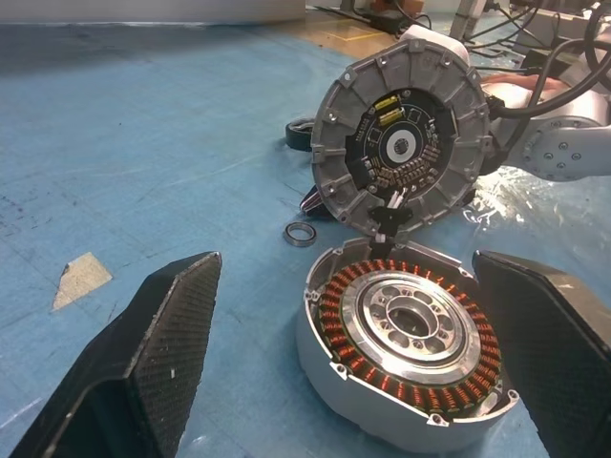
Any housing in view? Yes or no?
yes
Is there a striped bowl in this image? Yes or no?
no
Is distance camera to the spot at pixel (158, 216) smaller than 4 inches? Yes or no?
no
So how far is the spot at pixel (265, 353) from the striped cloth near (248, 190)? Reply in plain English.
I'd need a view that shows the striped cloth, and this one doesn't.
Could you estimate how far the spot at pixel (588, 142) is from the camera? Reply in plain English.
Around 10.2 inches.
